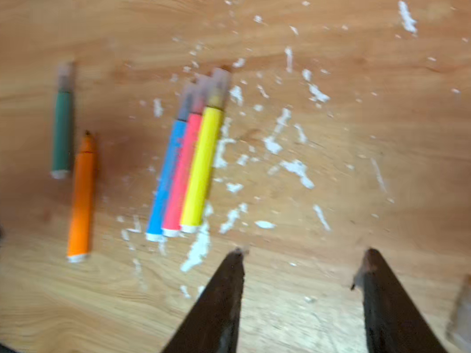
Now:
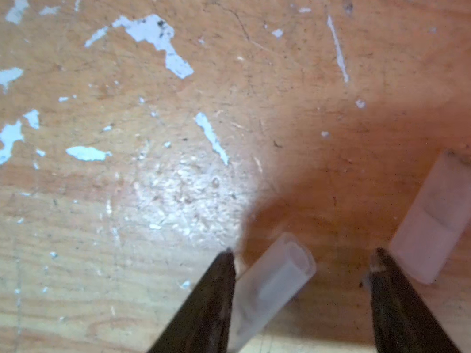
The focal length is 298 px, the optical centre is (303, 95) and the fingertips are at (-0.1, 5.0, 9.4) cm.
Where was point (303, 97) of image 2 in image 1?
[363, 197]
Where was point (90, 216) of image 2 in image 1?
[264, 257]
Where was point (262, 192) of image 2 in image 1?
[346, 246]
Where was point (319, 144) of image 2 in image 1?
[372, 220]
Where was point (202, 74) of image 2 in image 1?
[317, 186]
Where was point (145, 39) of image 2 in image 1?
[293, 170]
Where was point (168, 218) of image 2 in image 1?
[299, 260]
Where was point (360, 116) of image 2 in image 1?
[391, 206]
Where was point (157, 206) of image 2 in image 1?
[295, 253]
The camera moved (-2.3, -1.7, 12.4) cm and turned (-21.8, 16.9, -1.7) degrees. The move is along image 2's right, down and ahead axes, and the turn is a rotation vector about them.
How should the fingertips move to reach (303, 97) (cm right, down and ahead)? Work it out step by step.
In image 1: (363, 197)
Lens distortion: small, but non-square pixels can throw off triangulation
Depth by eye ~ 9.8 cm
Right of the camera = (x - centre x) * depth / focal length = (303 - 303) * 9.8 / 298 = 0.0 cm
Down from the camera = (y - centre y) * depth / focal length = (97 - 95) * 9.8 / 298 = 0.1 cm
From the fingertips = (right, down, depth) - fingertips = (0.0, 0.1, 9.8) - (-0.1, 5.0, 9.4) = (0.1, -4.9, 0.4) cm
Between the fingers? no
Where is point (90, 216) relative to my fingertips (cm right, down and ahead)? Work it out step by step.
In image 1: (264, 257)
Lens distortion: small
With the camera's turn undone = (264, 257) rotated by (21.8, -16.9, 1.7) degrees = (175, 134)
Parallax in x = 175 - 90 = 85 px
Pixels from centre = 175 - 303 = -128 px
Depth = (focal length * move right - pixels from centre * move ahead) / parallax = (298 * (-2.3) - (-128) * 12.4) / 85 = (-685.4 - (-1587.2)) / 85 = 901.8 / 85 = 10.6 cm
Right of the camera ~ -7.6 cm
Down from the camera ~ 4.0 cm
From the fingertips = (right, down, depth) - fingertips = (-7.6, 4.0, 10.6) - (-0.1, 5.0, 9.4) = (-7.5, -1.0, 1.2) cm
Between the fingers? no
